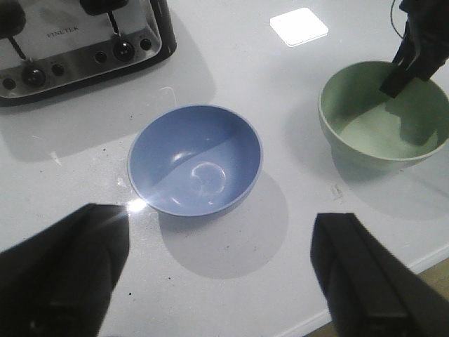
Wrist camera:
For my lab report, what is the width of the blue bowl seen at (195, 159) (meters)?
0.132 meters.
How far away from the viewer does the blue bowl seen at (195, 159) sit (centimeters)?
39.6 centimeters.
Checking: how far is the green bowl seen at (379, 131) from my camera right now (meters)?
0.409 meters.
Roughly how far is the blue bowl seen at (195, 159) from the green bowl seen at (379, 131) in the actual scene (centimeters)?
22.0 centimeters.
